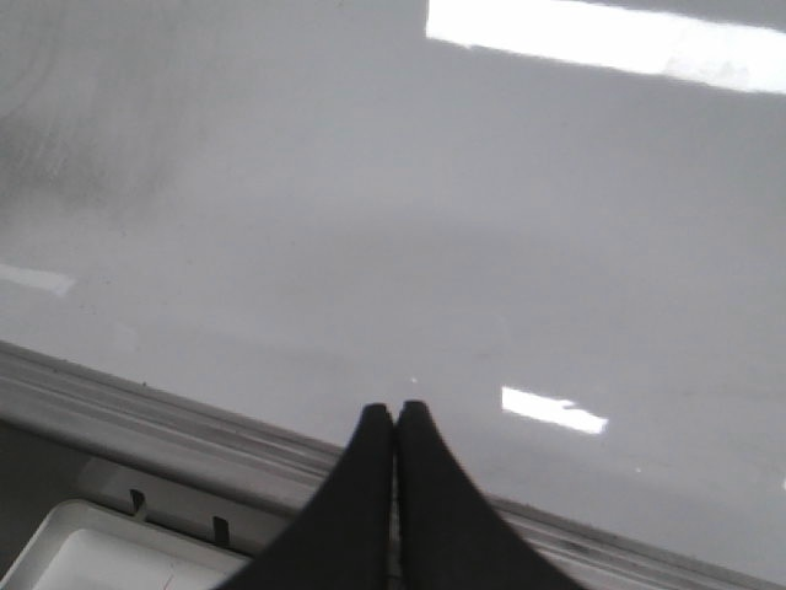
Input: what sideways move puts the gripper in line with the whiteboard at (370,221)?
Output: left: 7mm
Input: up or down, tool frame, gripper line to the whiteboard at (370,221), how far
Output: up: 29mm
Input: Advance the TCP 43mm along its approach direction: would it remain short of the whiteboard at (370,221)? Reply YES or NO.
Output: YES
